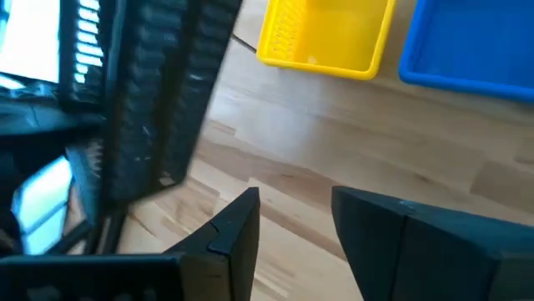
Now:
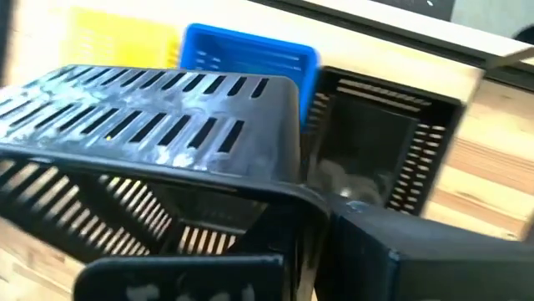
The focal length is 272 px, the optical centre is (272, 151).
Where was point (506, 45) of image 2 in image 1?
out of view
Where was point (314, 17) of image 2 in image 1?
out of view
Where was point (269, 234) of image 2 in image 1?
on the gripper
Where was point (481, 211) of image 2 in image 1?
out of view
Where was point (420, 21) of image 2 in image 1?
out of view
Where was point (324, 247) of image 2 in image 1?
on the gripper
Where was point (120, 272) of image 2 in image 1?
on the gripper
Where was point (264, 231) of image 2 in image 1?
on the gripper
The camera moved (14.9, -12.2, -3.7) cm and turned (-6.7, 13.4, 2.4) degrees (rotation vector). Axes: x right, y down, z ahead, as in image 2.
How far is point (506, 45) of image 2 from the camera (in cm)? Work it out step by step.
Match in image 1: out of view, so can't triangulate
Estimated depth ≈ 26.8 cm
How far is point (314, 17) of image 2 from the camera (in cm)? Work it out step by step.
Match in image 1: out of view, so can't triangulate
Estimated depth ≈ 30.0 cm
